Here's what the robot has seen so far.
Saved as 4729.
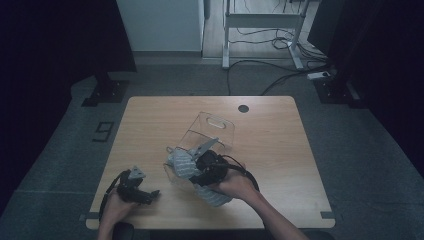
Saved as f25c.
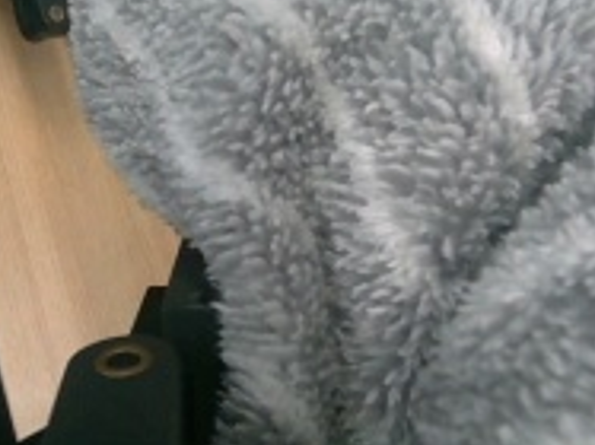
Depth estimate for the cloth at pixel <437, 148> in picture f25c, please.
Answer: About 70 millimeters
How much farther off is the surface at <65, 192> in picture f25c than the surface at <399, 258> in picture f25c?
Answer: About 195 millimeters
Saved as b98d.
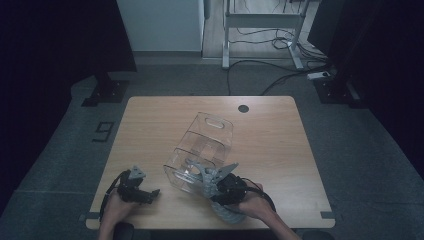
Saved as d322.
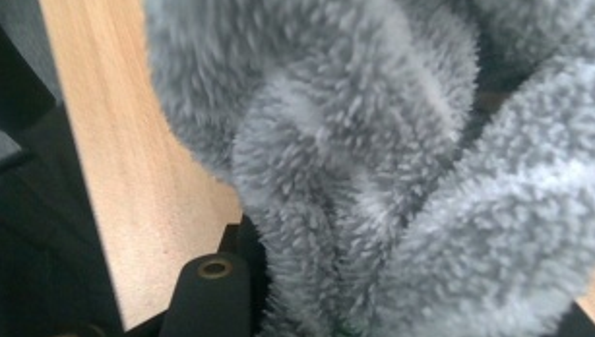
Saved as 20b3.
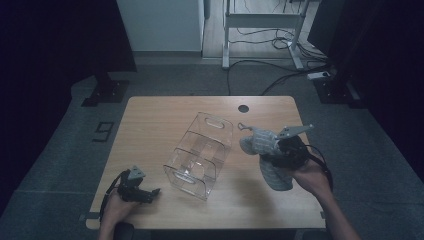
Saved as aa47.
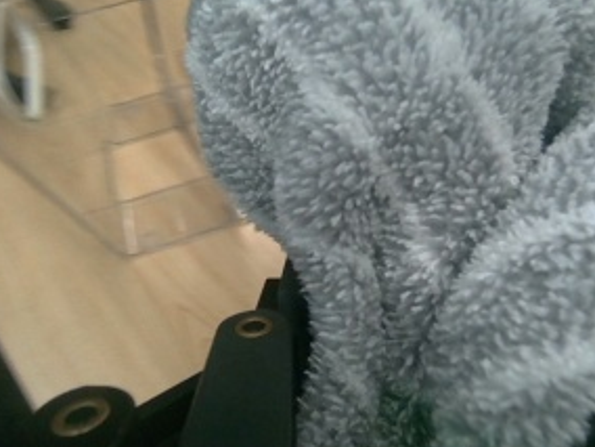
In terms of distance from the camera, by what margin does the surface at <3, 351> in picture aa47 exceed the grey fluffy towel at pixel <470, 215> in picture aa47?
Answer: About 241 millimeters
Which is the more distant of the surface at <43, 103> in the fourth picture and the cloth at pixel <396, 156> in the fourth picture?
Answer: The surface at <43, 103> in the fourth picture
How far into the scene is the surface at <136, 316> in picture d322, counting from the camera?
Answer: About 159 millimeters
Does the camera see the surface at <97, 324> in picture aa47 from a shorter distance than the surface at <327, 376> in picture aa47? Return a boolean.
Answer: False
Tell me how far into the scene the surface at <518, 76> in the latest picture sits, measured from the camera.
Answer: About 64 millimeters
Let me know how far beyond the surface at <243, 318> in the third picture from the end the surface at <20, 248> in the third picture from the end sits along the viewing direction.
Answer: About 182 millimeters
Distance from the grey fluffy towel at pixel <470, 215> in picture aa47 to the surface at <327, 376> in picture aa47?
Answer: About 36 millimeters
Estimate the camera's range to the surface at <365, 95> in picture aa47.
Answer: About 67 millimeters
